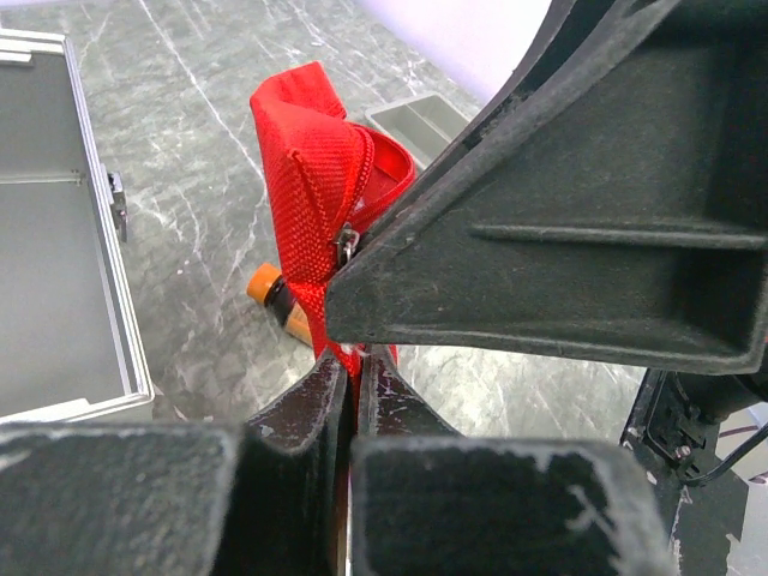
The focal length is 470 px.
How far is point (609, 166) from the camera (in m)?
0.082
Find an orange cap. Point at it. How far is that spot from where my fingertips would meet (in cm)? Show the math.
Where the fingertips would meet: at (386, 350), depth ≈ 14.9 cm
Orange cap: at (262, 281), depth ≈ 34.7 cm
Ahead = object depth - fingertip depth = 34.7 - 14.9 = 19.8 cm
Right of the fingertips ≈ -9.0 cm
Down from the fingertips ≈ -2.6 cm
Straight-line distance = sqrt(ahead^2 + right^2 + down^2) = sqrt(19.8^2 + (-9.0)^2 + (-2.6)^2) = 21.9 cm
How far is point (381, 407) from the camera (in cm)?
8.9
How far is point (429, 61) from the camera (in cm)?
72.0
